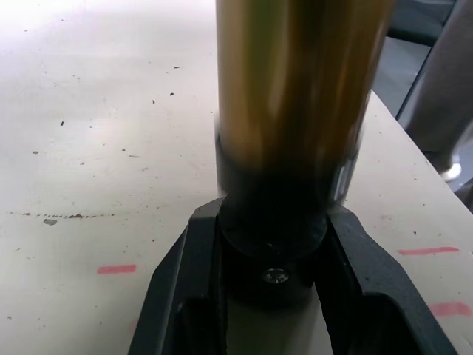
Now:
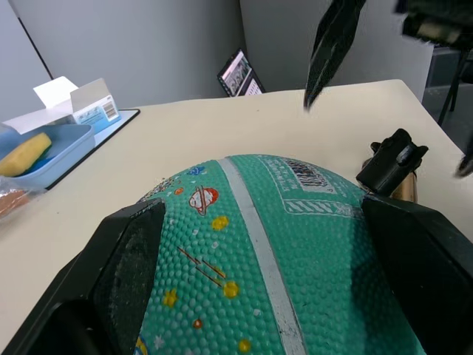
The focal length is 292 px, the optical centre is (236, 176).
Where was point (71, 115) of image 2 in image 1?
out of view
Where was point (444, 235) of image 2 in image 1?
on the gripper
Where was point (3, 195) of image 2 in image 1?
out of view
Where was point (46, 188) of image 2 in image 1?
out of view
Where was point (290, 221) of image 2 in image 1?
moved
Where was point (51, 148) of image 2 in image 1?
out of view
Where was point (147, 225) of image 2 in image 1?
on the gripper
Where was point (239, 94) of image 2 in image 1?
out of view
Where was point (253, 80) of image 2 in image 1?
out of view
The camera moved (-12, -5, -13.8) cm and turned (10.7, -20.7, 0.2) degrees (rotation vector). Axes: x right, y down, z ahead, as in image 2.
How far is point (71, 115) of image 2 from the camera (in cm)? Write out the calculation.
Same point in image 1: out of view, so can't triangulate
Estimated depth: about 55.0 cm
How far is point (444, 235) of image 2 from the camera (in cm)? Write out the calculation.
Same point in image 1: it moves with the camera, so can't triangulate
Estimated depth: about 6.6 cm
